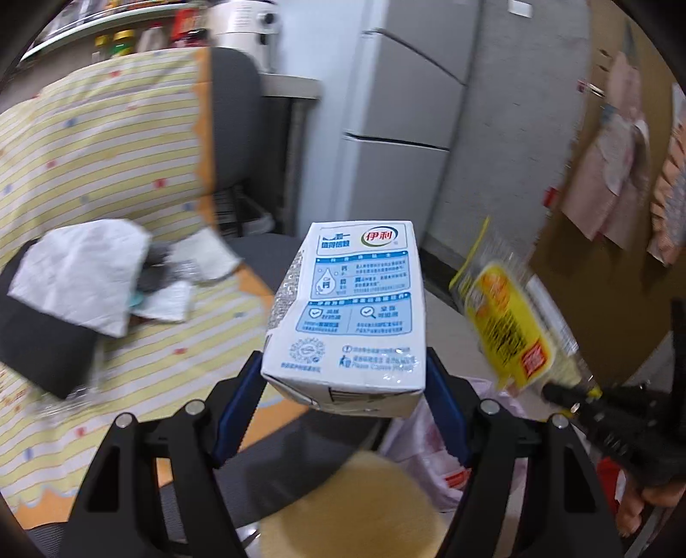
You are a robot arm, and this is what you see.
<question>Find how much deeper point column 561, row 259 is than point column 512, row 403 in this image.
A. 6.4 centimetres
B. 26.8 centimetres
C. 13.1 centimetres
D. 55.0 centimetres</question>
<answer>B</answer>
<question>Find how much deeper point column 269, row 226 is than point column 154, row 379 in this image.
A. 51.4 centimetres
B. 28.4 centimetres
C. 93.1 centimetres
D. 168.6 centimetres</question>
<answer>A</answer>
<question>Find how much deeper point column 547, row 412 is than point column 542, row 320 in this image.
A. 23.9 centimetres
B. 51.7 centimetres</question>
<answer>B</answer>
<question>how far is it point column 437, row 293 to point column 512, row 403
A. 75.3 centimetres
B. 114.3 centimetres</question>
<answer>A</answer>
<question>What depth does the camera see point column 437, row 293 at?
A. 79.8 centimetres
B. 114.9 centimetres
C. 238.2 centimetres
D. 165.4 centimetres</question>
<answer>B</answer>
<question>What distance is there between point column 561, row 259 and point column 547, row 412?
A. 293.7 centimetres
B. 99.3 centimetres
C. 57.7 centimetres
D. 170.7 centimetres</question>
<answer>C</answer>
